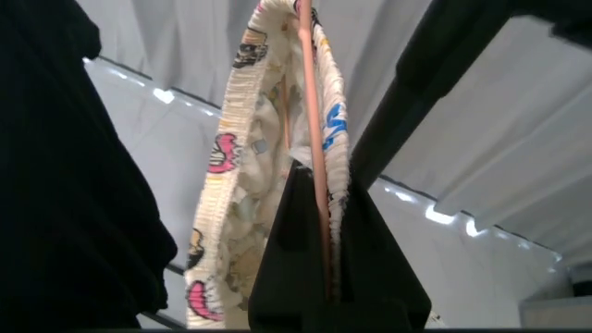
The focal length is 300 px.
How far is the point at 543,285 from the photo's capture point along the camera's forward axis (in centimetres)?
129.7

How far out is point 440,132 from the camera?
1091 millimetres

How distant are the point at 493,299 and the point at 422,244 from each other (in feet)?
1.132

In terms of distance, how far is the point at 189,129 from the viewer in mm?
1352

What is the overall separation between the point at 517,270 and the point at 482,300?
26.9 cm

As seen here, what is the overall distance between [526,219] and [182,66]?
166.2 centimetres

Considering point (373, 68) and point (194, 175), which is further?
point (194, 175)

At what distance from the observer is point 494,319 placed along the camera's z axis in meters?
1.156

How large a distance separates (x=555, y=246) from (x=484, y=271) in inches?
15.90

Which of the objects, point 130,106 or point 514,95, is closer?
point 514,95

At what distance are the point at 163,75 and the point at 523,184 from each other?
5.125ft

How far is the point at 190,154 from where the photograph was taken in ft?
4.212

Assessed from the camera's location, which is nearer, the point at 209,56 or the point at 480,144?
the point at 480,144

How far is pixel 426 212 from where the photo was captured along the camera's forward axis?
1.354 m

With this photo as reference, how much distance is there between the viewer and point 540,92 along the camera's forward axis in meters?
0.848

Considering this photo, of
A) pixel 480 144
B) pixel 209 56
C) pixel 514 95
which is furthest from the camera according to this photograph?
pixel 209 56

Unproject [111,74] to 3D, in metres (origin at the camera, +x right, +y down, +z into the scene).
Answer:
(-0.890, -0.447, 1.433)

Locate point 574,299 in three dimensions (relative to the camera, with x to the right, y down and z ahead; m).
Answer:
(1.039, 0.493, 1.096)

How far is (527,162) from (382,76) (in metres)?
0.611

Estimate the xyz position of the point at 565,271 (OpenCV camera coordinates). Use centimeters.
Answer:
(123.8, 48.0, 134.9)

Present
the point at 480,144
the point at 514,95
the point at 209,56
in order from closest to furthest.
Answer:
the point at 514,95
the point at 480,144
the point at 209,56

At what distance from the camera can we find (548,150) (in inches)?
38.47

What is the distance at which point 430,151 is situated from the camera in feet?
3.852
